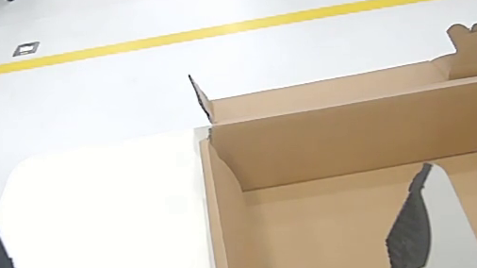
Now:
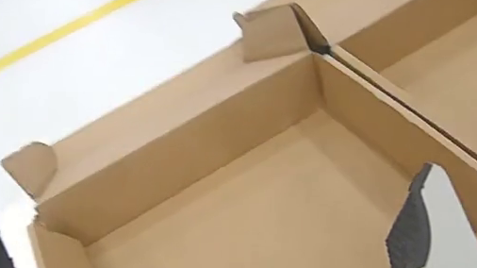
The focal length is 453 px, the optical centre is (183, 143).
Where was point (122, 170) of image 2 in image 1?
[312, 123]
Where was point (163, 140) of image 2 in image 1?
[369, 106]
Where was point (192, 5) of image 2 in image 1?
[358, 41]
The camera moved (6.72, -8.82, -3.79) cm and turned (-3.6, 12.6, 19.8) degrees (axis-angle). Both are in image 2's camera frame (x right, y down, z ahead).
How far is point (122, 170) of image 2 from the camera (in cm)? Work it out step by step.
Same point in image 1: (312, 123)
Lens distortion: small
Without the rotation = (312, 123) rotated by (3.6, -12.6, -19.8) degrees = (193, 71)
Disparity in y = 71 - 170 = -99 px
Pixels from centre = 71 - 143 = -72 px
Depth = (focal length × move down - pixels from centre × move ahead) / disparity = (453 × (-8.82) - (-72) × (-3.79)) / (-99) = (-3995.46 - 272.88) / (-99) = -4268.34 / (-99) = 43.1 cm
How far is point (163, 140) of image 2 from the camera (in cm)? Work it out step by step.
Same point in image 1: (369, 106)
Lens distortion: small
Without the rotation = (369, 106) rotated by (3.6, -12.6, -19.8) degrees = (237, 39)
Disparity in y = 39 - 140 = -101 px
Pixels from centre = 39 - 143 = -104 px
Depth = (focal length × move down - pixels from centre × move ahead) / disparity = (453 × (-8.82) - (-104) × (-3.79)) / (-101) = (-3995.46 - 394.16) / (-101) = -4389.62 / (-101) = 43.5 cm
